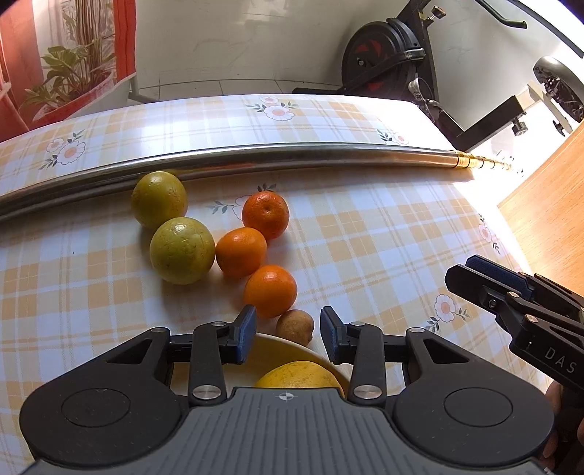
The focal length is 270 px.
A string stretched from point [489, 176] to the yellow plaid cloth near [383, 234] would measure three hundred forty-nine millimetres.
Taking depth into account, the long metal pole near [255, 159] and the large yellow fruit near [297, 375] are one hundred ninety-two millimetres apart.
The photo places the yellow plaid cloth near [383, 234] at a depth of two hundred sixty-nine millimetres.
The direct distance between point [85, 354] and point [214, 38] works out to one thousand three hundred ten millimetres.
